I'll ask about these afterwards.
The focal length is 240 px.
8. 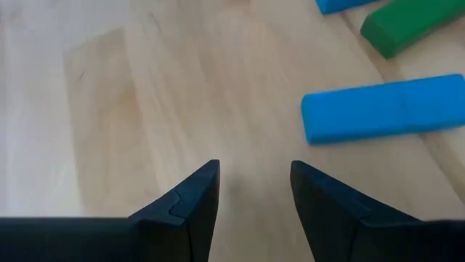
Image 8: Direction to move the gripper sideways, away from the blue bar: left.
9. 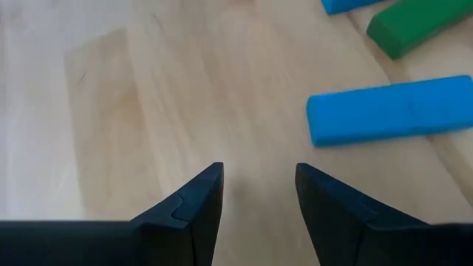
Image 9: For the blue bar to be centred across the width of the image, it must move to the left.
